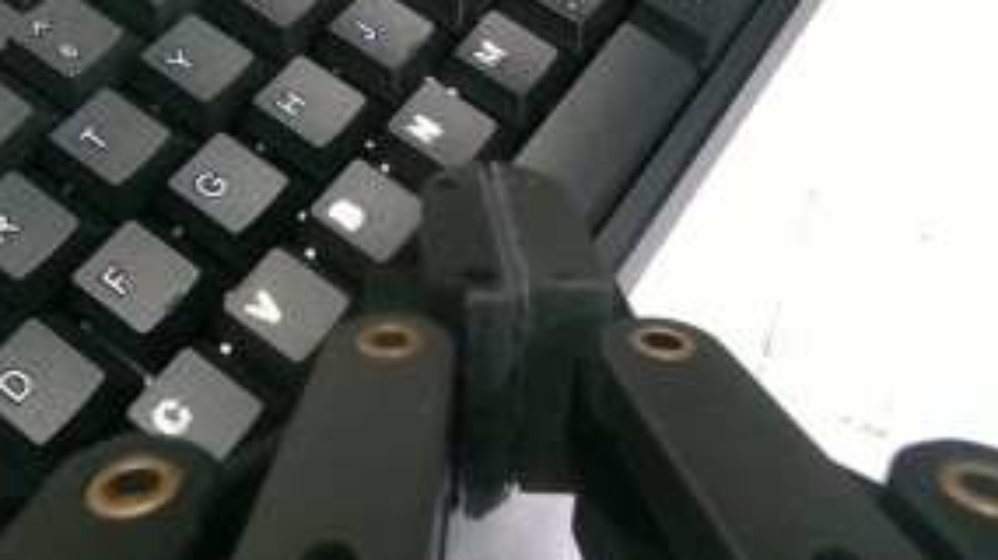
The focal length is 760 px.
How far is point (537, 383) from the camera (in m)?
0.086
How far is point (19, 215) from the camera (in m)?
0.107
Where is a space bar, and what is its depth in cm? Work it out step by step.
Position in the image: (607, 124)
Edge pixels: (571, 92), (649, 152)
Apparent size = √((649 - 571)² + (152 - 92)²) = 98 px
True size ≈ 1.6 cm
Depth = focal length × true size / apparent size = 760 × 1.6 / 98 = 12.4 cm
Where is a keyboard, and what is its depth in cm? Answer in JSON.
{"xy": [57, 176], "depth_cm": 11.5}
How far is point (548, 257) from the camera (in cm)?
8.7
